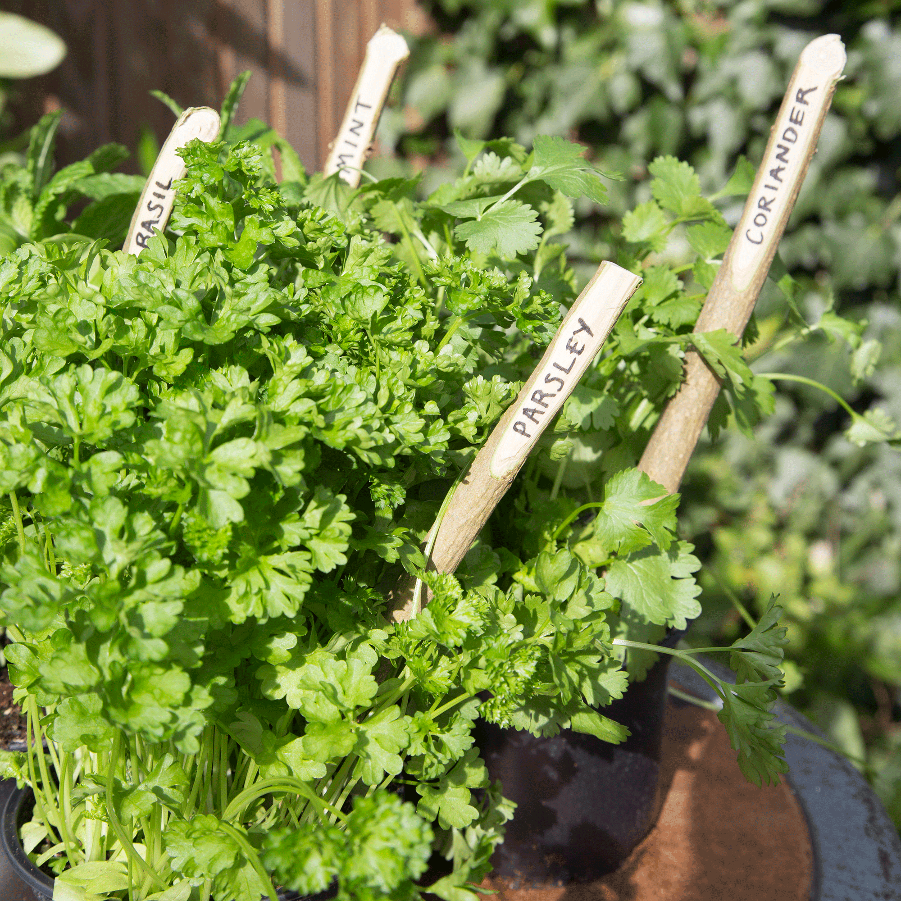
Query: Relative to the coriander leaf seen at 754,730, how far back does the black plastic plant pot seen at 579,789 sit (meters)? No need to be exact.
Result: 0.07
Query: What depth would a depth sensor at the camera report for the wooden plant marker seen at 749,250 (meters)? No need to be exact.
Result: 0.44
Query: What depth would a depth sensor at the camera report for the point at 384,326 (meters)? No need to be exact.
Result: 0.39
